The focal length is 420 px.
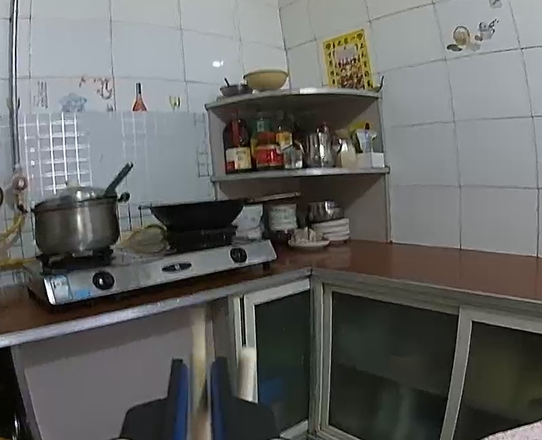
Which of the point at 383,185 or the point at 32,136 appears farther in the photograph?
the point at 383,185

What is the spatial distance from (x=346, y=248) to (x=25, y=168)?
1.254 m

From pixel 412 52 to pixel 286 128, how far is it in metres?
0.659

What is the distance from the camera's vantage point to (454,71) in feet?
4.779

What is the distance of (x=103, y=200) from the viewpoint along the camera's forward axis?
1.048 metres

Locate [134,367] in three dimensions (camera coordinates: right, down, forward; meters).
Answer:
(-0.349, 0.385, 0.991)

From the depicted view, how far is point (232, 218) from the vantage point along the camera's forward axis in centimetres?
134.3

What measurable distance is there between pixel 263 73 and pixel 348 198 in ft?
2.250

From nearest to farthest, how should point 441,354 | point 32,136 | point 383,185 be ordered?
point 441,354
point 32,136
point 383,185

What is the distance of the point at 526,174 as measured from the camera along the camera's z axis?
51.16 inches

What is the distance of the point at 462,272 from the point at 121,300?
0.959 meters

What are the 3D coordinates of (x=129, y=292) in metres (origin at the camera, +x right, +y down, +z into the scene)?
(-0.362, 0.185, 1.016)

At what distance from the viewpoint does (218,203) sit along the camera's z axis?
1.298 m

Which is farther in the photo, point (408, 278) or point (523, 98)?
point (523, 98)

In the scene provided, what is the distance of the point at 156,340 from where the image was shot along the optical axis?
1.038 meters

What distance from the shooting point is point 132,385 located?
3.232ft

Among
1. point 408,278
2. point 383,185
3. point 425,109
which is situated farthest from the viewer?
point 383,185

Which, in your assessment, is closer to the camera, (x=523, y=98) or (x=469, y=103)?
(x=523, y=98)

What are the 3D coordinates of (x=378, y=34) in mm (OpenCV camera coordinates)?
(503, -823, 1681)

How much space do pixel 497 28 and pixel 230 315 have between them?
1.413 meters

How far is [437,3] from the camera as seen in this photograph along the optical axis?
1.444m

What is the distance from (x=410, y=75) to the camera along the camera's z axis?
1.601 meters

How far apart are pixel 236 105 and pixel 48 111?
0.764 m
